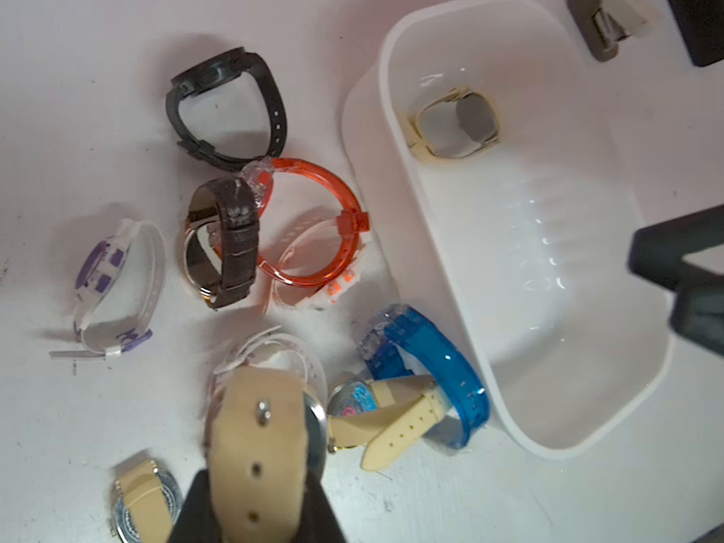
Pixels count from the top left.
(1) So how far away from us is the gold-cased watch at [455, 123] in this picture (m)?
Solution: ~0.362 m
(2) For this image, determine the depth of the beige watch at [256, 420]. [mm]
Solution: ~73 mm
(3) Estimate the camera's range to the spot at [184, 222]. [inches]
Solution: ~9.8 in
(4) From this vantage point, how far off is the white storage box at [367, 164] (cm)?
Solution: ~29.6 cm
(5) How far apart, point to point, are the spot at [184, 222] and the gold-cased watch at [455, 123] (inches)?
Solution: ~8.4 in
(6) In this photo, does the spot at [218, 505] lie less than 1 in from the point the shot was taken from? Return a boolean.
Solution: False
